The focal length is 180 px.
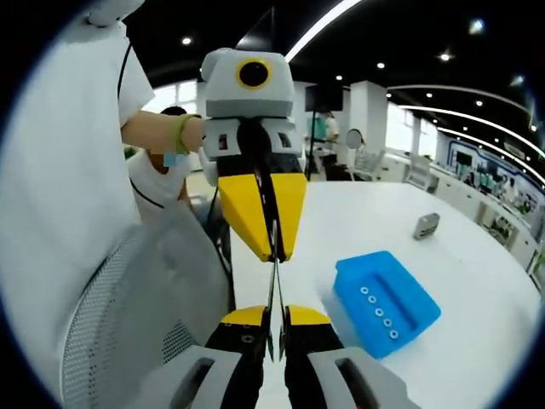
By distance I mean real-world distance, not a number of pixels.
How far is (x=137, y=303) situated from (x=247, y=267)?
21.6cm

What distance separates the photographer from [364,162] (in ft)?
7.58

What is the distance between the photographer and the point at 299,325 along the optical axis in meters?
0.08

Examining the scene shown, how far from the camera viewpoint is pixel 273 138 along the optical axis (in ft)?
0.40

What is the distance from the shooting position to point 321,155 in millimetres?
2122

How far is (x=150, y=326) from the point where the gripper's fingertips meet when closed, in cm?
14.4

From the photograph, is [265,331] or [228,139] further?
[228,139]

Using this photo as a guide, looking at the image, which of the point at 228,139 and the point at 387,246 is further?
the point at 387,246

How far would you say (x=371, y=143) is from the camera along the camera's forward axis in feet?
11.21

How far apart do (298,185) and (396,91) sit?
5.37 meters

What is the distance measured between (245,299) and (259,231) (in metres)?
0.22

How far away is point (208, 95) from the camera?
0.12 metres

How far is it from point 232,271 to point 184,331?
15.7 centimetres

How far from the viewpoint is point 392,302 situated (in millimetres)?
233

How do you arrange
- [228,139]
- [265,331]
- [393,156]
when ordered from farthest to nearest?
1. [393,156]
2. [228,139]
3. [265,331]

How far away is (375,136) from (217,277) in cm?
438.2

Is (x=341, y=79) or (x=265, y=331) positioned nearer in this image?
(x=265, y=331)

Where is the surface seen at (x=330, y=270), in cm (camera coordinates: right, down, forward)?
(10.6, 9.6, 32.0)

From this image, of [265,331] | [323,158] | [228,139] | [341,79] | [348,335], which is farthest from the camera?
[341,79]

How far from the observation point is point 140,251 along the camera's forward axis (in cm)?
16.6

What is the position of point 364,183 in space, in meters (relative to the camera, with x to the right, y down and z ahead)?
(0.478, -0.191, 0.856)

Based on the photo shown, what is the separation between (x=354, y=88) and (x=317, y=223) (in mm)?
4518

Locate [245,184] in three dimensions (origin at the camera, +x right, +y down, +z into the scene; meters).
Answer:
(-0.015, -0.018, 0.092)

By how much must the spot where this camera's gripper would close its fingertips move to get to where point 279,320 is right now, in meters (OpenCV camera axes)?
(0.003, 0.082, 0.103)

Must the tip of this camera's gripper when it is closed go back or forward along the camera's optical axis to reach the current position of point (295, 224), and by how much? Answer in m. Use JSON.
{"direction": "back", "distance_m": 0.036}

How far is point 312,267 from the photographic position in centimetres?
32.9

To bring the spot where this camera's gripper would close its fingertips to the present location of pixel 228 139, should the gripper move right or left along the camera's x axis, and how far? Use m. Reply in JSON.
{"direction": "left", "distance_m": 0.037}
